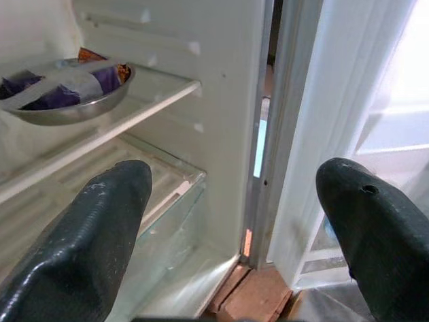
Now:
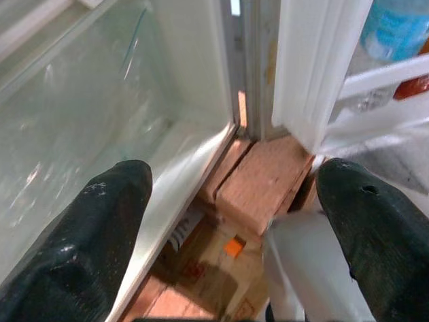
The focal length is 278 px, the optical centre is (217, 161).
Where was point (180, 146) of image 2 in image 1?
[200, 266]
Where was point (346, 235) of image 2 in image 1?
on the gripper
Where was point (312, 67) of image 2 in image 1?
[292, 243]
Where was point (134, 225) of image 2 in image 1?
on the gripper
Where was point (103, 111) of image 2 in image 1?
[162, 243]
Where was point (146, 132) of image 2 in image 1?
[180, 254]
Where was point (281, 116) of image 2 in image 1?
[273, 256]
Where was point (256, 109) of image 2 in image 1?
[257, 250]
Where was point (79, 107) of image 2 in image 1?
[152, 243]
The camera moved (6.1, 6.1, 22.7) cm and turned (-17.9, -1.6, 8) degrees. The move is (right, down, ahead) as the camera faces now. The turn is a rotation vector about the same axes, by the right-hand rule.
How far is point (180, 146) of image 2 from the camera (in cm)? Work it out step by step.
Same point in image 1: (200, 266)
Lens distortion: small
Corrected for the turn = (200, 266) rotated by (17.9, 1.6, -8) degrees = (217, 175)
Shift in x = 217 - 180 = 37 px
Pixels from centre = 217 - 217 = 0 px
Depth = (focal length * move right - pixels from centre * move ahead) / shift = (278 * 6.1 - 0 * 22.7) / 37 = (1695.8 - 0) / 37 = 1695.8 / 37 = 45.8 cm
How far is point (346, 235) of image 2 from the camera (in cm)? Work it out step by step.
Same point in image 1: it moves with the camera, so can't triangulate
Depth by eye ~ 8.3 cm
